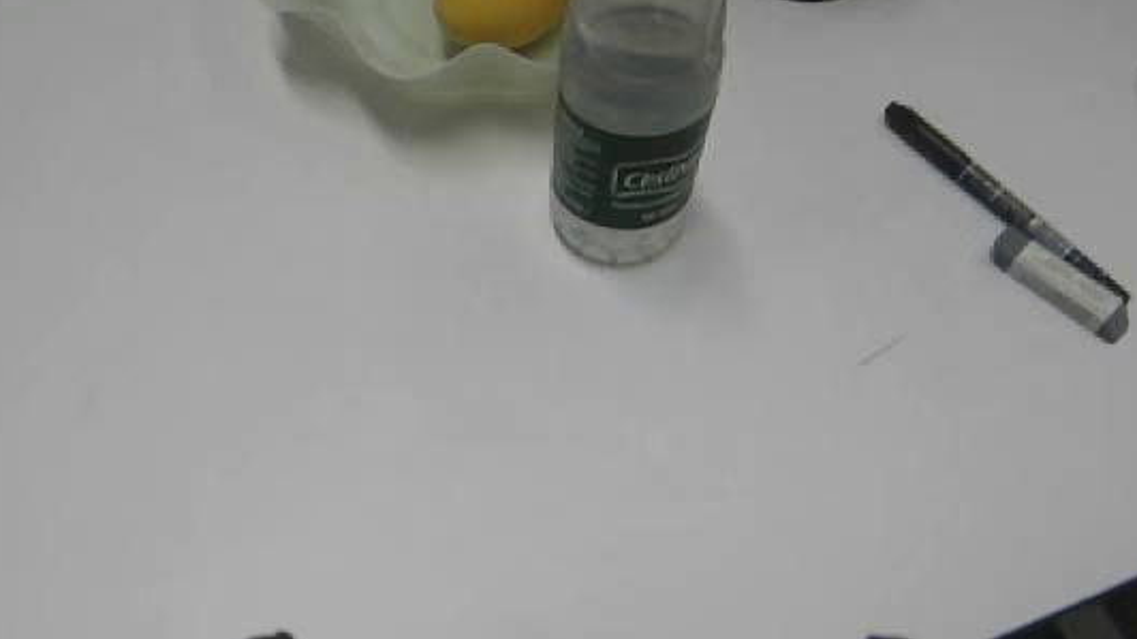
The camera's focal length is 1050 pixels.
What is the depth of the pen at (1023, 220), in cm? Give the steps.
Actual size ≈ 12.3 cm
Edges: (887, 106), (1097, 282)
Size in the image = √((1097 - 887)² + (282 - 106)²) = 274 px
Depth = focal length · actual size / size in the image = 1050 · 12.3 / 274 = 47.1 cm
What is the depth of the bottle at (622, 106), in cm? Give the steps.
Actual size ≈ 5.7 cm
Edges: (557, 102), (711, 113)
Size in the image = √((711 - 557)² + (113 - 102)²) = 154 px
Depth = focal length · actual size / size in the image = 1050 · 5.7 / 154 = 38.9 cm
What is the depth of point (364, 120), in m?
0.480
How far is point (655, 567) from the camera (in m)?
0.382
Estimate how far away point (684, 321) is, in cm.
43.7
